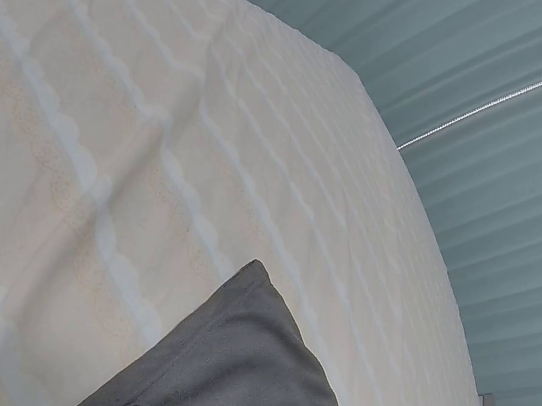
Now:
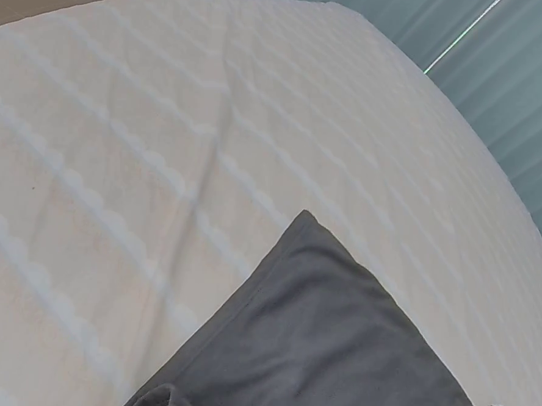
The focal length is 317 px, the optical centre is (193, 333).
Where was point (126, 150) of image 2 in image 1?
[27, 103]
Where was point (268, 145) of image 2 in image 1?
[231, 162]
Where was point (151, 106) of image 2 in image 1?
[92, 61]
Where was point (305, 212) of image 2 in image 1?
[256, 263]
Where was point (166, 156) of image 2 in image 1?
[84, 129]
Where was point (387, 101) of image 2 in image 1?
[363, 163]
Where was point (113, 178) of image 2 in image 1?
out of view
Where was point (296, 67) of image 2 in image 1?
[285, 92]
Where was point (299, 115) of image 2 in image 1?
[275, 141]
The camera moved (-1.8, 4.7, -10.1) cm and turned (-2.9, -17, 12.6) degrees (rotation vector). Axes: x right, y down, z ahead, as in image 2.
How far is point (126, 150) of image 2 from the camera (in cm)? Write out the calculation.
Same point in image 1: (27, 103)
Lens distortion: too large to triangulate
Depth ≈ 27.4 cm
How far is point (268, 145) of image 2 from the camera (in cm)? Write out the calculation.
Same point in image 1: (231, 162)
Lens distortion: too large to triangulate
Depth ≈ 33.5 cm
